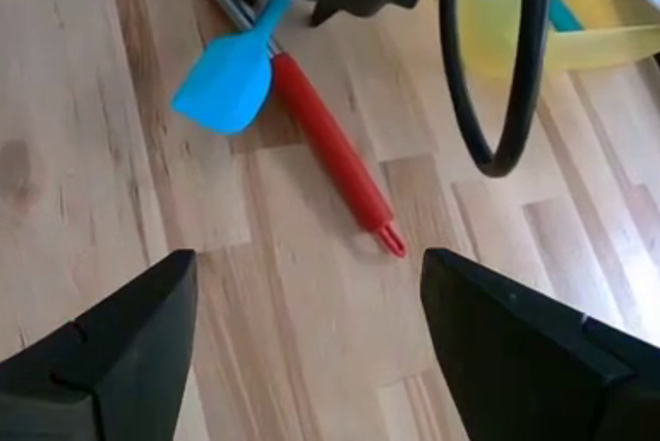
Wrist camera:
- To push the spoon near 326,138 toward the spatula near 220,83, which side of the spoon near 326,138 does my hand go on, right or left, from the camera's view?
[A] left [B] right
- [B]
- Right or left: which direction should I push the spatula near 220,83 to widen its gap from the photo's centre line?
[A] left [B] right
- [A]
